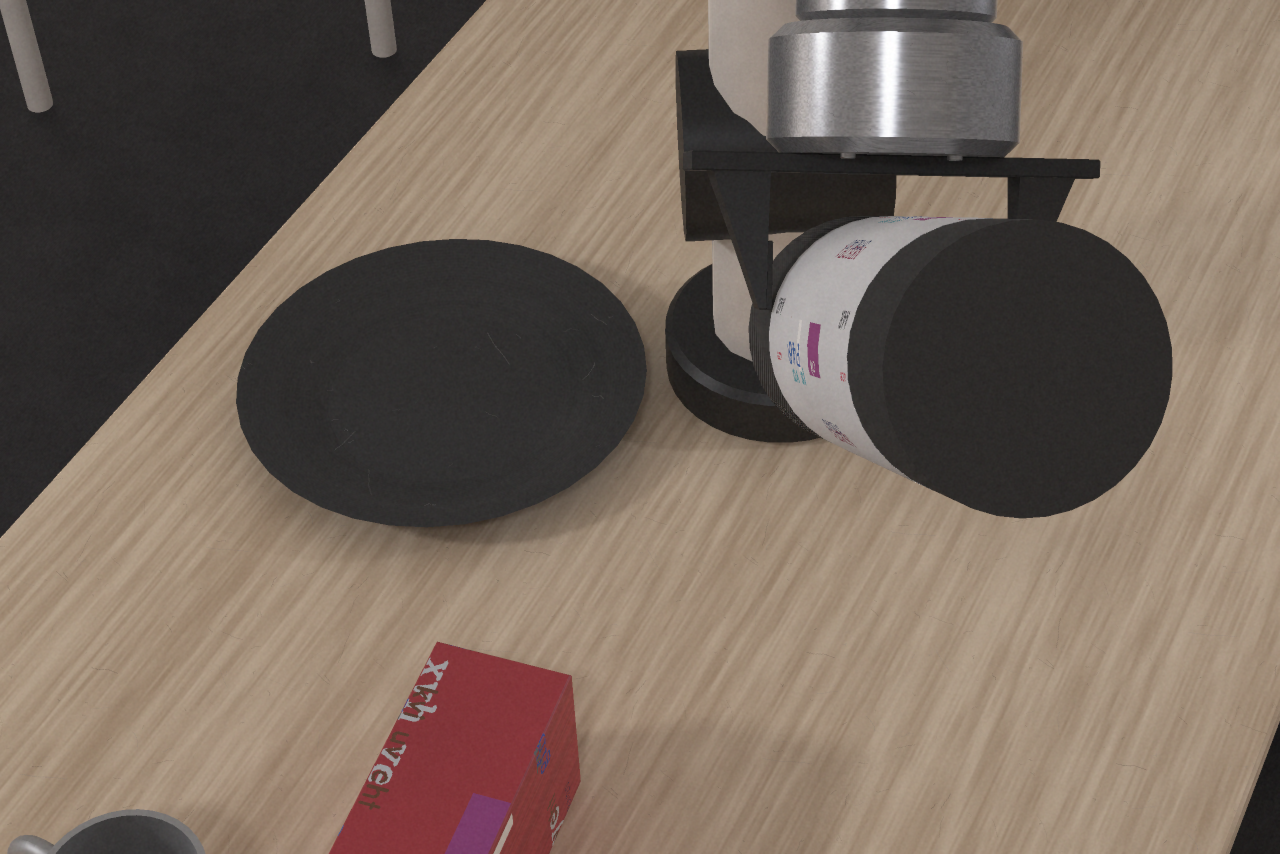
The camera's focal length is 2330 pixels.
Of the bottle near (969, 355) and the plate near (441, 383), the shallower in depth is the bottle.
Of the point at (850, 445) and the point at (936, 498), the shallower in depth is the point at (850, 445).
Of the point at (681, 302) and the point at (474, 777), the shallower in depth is the point at (474, 777).
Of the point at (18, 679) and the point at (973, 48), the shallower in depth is the point at (973, 48).
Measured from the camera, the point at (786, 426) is 47 inches away.
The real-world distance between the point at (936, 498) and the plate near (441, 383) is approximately 11 inches.
